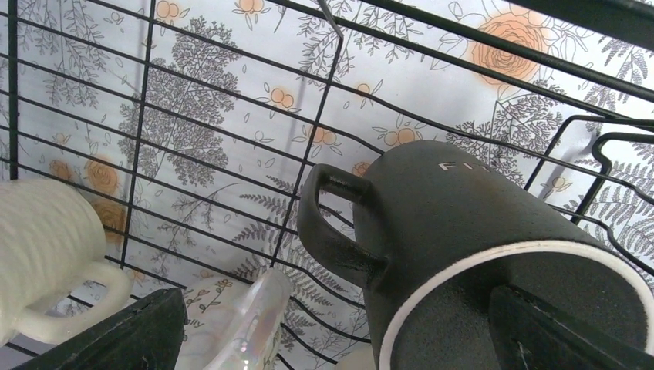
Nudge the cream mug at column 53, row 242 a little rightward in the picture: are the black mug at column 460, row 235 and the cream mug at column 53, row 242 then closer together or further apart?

closer together

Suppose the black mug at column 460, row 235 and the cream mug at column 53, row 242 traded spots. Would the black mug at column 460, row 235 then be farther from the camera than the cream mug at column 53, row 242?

yes

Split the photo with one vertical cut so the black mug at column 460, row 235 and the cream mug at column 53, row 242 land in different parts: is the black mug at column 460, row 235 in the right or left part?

right

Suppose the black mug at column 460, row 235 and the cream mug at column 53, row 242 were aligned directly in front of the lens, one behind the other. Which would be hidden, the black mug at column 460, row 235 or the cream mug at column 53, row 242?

the cream mug

